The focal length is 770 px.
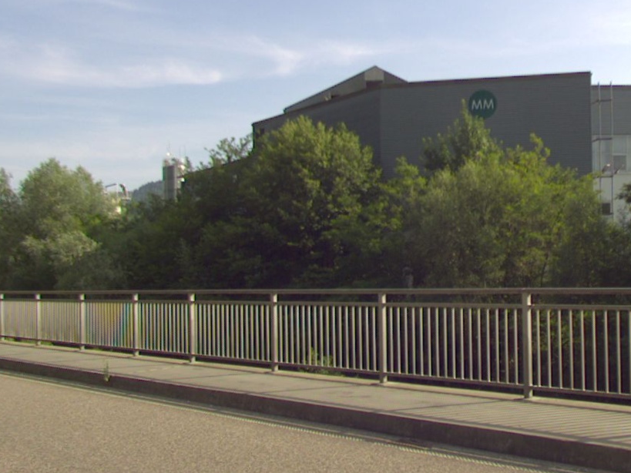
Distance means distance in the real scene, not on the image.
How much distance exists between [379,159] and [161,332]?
138 ft

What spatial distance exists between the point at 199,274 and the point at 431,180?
640 inches

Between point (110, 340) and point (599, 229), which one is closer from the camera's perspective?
point (110, 340)

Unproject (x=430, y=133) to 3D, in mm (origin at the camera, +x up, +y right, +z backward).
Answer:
(7075, 8201, -54155)

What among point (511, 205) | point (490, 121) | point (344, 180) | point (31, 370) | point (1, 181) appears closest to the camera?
point (31, 370)

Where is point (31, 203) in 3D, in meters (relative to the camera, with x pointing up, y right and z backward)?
(2.97, -26.98, -78.23)

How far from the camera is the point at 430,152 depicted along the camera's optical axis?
46012 mm

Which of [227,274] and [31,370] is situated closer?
[31,370]

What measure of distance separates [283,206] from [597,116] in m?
24.3

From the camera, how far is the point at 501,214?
122ft

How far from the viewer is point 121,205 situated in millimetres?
78404

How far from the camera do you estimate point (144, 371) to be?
12.8 m

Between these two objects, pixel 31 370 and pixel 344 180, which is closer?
pixel 31 370

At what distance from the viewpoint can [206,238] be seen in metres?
54.9

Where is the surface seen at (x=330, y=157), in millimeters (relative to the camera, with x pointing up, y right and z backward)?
(4888, 1109, -49417)

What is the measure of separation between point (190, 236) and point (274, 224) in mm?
7740

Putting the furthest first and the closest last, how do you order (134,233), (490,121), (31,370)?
(134,233)
(490,121)
(31,370)

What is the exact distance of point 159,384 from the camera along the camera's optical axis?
11.1 metres

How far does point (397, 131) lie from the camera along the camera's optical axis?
54.8 m

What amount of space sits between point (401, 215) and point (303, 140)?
35.3ft

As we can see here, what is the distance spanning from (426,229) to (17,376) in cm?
2413

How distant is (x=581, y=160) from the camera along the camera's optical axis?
167 feet

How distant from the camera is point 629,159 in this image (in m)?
54.9
